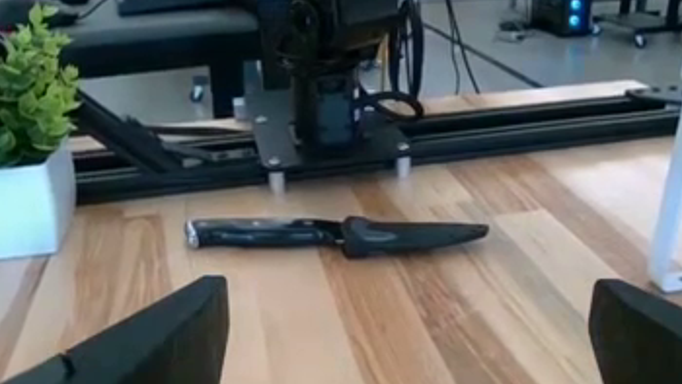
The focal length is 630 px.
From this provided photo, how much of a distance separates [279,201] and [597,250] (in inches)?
9.14

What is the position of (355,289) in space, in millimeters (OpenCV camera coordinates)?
(9, 59, 383)

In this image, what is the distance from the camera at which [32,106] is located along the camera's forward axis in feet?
1.277

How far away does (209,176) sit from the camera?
1.690ft

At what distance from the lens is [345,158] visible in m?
0.517

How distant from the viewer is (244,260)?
1.375 feet

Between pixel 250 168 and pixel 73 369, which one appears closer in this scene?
pixel 73 369

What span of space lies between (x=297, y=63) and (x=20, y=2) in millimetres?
517

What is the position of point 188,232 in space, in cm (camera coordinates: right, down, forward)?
(-10.4, 2.8, 43.5)

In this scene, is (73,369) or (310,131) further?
(310,131)

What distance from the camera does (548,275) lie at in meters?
0.389

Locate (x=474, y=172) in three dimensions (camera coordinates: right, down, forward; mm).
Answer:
(112, -16, 531)

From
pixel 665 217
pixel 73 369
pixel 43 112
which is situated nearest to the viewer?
pixel 73 369

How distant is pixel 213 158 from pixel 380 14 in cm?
17.6

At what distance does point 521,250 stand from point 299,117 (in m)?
0.221

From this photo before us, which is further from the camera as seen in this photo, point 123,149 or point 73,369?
point 123,149

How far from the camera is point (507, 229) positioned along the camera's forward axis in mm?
442

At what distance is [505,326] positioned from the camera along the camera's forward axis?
0.344m

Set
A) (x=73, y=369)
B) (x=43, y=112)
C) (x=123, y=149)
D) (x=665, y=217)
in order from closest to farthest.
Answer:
(x=73, y=369) → (x=665, y=217) → (x=43, y=112) → (x=123, y=149)

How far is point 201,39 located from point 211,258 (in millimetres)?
502

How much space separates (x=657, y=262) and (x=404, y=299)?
0.150 m

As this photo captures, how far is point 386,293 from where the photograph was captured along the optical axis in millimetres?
378

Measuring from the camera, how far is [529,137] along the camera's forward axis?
56.9cm
